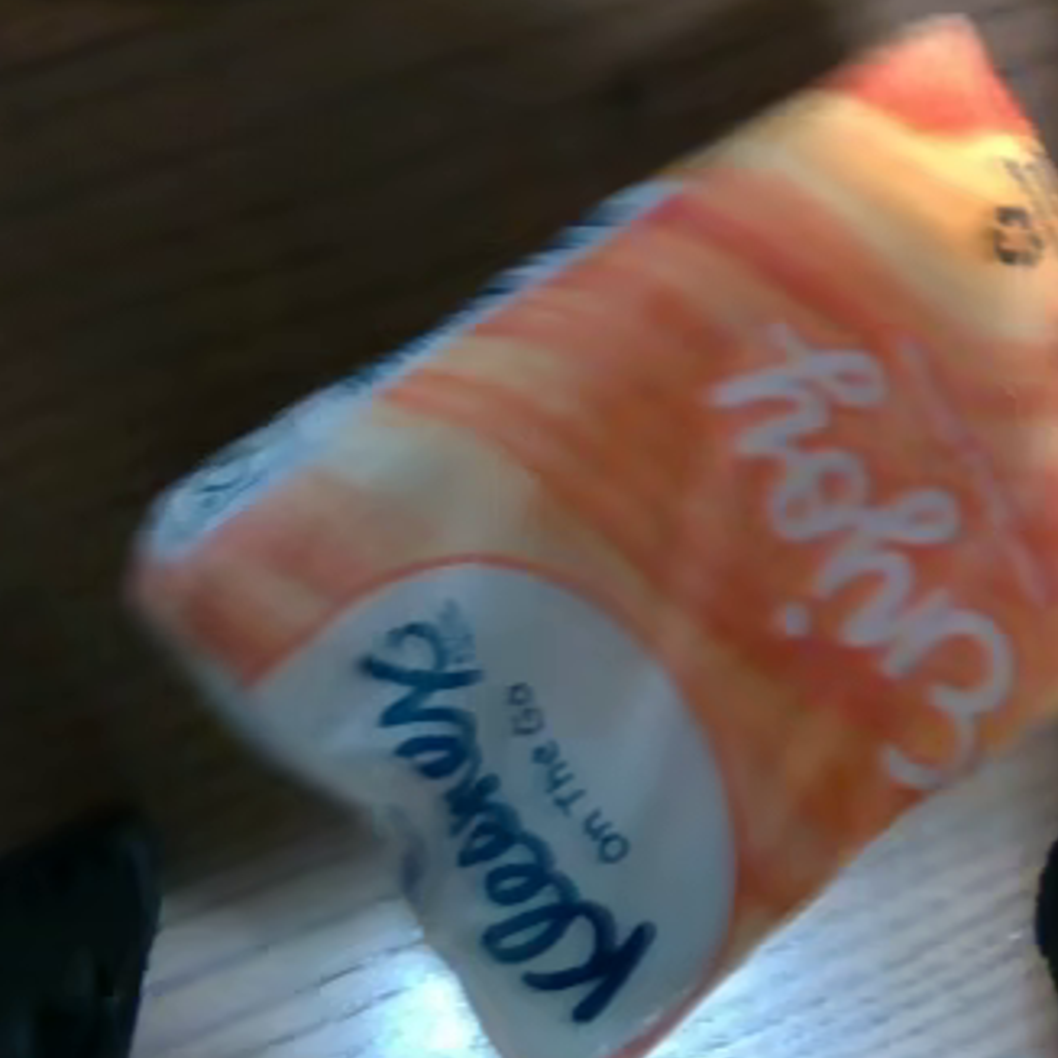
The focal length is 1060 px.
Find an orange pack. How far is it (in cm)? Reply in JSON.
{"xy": [648, 577], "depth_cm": 7.2}
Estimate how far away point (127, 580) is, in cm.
9.3
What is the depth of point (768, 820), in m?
0.07
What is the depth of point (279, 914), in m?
0.10
